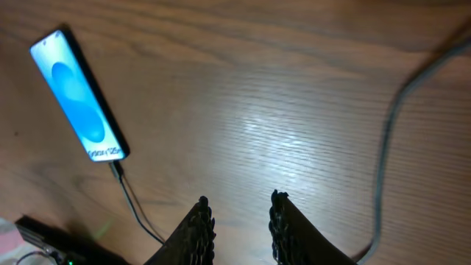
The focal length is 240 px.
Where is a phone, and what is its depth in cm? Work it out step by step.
Position in the image: (56, 52)
Endpoints: (46, 34), (116, 159)
Size in pixels = √((116 − 46)² + (159 − 34)²) = 143 px
Actual size ≈ 15.5 cm
Distance = focal length × actual size ÷ size in pixels = 240 × 15.5 ÷ 143 = 26.0 cm
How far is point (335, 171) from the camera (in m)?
0.204
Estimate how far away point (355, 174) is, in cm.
19.8
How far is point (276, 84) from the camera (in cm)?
19.2
